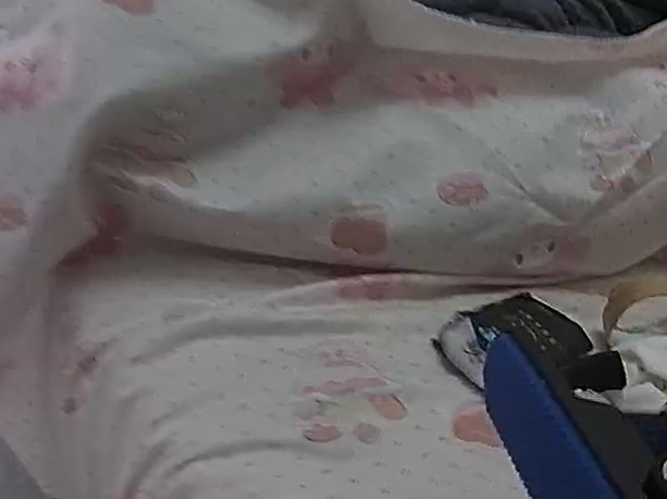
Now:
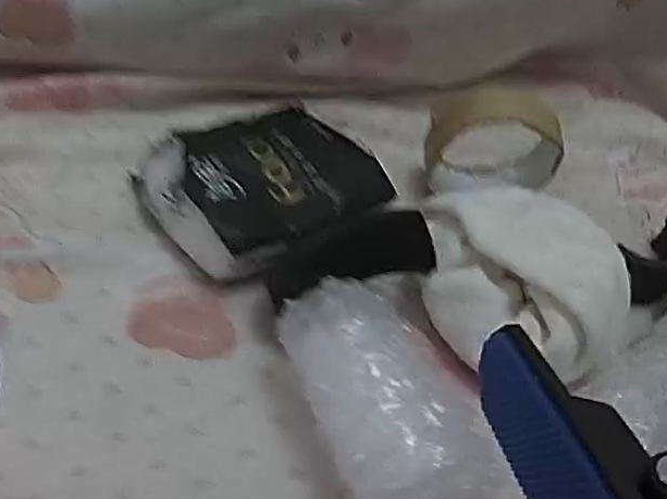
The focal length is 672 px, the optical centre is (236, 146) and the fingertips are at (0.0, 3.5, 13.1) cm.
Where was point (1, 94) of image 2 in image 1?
[333, 286]
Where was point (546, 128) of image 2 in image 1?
out of view
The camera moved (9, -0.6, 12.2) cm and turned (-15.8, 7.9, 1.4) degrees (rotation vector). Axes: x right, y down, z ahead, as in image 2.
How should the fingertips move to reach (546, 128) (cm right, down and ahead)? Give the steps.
In image 1: out of view, so can't triangulate
Estimated depth ≈ 21.8 cm
Right of the camera ≈ 10.9 cm
Down from the camera ≈ -0.6 cm
Offset = (right, down, depth) − fingertips = (10.9, -0.6, 21.8) − (0.0, 3.5, 13.1) = (10.9, -4.1, 8.7) cm
Is that point where the fingertips would close? no
